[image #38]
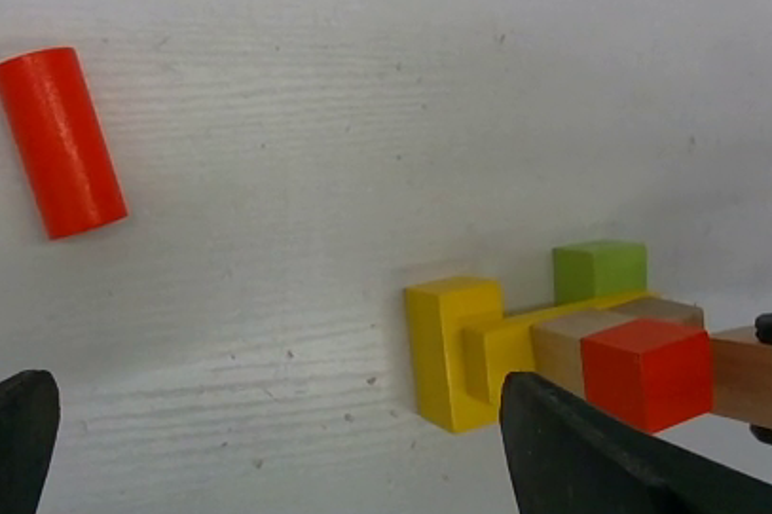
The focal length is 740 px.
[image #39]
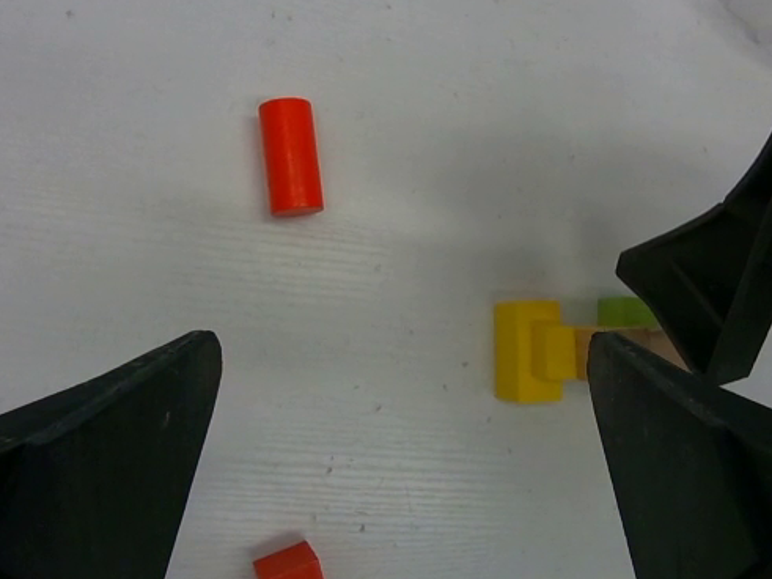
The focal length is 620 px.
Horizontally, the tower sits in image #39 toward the right.
